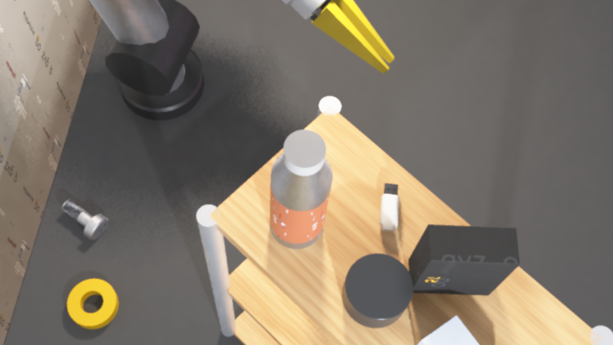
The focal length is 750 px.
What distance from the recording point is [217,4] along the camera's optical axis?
128.4 cm

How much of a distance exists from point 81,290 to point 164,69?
1.084ft

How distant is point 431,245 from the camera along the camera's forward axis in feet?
1.846

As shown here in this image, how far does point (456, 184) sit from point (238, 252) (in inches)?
13.93

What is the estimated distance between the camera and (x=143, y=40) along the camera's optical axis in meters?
1.045

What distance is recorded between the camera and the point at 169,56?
106.7 cm

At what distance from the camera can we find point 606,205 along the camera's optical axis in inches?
45.82

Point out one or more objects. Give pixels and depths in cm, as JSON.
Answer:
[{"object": "box", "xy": [463, 259], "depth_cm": 55.9}, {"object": "bolt", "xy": [86, 219], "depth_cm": 107.8}, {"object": "cylinder", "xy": [377, 290], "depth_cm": 60.4}, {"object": "bottle", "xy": [300, 190], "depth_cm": 54.4}]

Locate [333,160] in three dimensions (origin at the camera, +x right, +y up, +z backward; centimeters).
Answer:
(2.5, 1.1, -68.5)

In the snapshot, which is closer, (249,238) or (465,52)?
(249,238)

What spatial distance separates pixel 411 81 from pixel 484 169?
0.189 metres

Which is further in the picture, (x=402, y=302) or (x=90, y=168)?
(x=90, y=168)

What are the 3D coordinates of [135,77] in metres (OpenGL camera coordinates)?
(-0.250, 0.139, -1.094)

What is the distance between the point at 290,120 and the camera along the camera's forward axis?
3.927ft

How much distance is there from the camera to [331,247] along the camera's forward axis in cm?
65.0

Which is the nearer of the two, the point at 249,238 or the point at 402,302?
the point at 402,302

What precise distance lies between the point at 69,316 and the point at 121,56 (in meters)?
0.372

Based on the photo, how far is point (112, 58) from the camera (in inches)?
42.02
